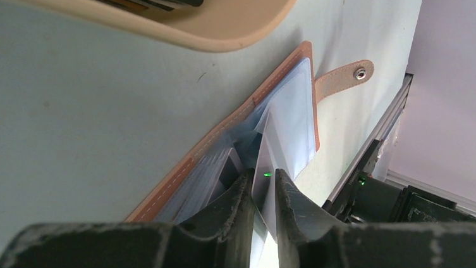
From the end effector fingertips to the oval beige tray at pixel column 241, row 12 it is 9.3 centimetres.
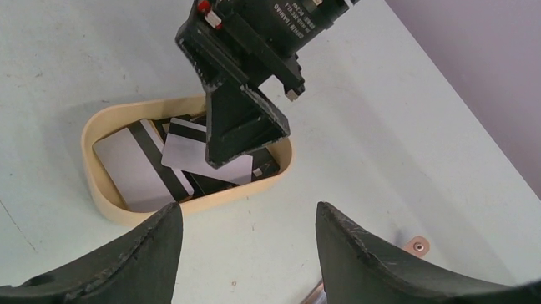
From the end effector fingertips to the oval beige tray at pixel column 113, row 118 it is 21.0 centimetres.
